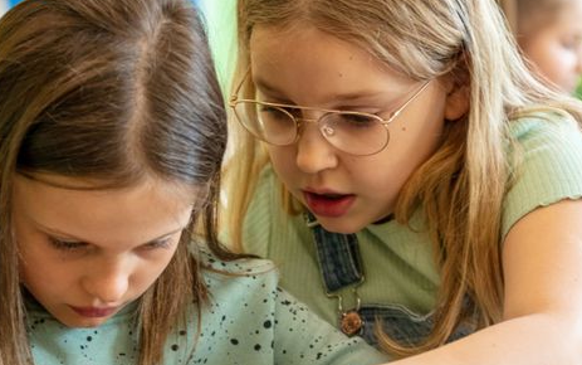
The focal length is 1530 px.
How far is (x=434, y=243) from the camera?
1468 millimetres

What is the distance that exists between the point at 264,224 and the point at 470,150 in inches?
11.1

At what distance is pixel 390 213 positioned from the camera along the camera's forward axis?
4.96 ft

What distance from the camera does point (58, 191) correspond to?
1.20 meters

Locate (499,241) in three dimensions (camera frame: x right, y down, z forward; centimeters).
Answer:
(19, 5, 140)

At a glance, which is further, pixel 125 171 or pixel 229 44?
pixel 229 44

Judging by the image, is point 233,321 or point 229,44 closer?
point 233,321

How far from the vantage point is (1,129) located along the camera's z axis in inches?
47.5

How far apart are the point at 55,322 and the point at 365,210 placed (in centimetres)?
32

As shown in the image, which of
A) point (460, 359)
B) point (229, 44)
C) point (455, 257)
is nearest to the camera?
point (460, 359)

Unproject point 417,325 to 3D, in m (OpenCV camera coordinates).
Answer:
(0.12, 0.14, 1.47)

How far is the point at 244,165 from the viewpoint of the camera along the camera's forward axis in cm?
162

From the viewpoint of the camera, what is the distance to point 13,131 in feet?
3.92

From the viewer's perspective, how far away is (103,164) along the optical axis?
3.90 feet

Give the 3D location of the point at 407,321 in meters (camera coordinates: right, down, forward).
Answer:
(0.11, 0.13, 1.48)

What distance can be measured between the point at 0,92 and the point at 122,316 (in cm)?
25

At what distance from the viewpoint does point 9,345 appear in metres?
1.24

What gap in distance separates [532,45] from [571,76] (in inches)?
5.3

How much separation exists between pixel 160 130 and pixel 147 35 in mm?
80

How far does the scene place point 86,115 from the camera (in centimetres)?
119

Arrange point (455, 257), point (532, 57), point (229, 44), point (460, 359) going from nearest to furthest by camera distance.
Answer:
point (460, 359) < point (455, 257) < point (229, 44) < point (532, 57)

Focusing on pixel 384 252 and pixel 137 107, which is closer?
pixel 137 107

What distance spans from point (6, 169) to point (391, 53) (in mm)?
385
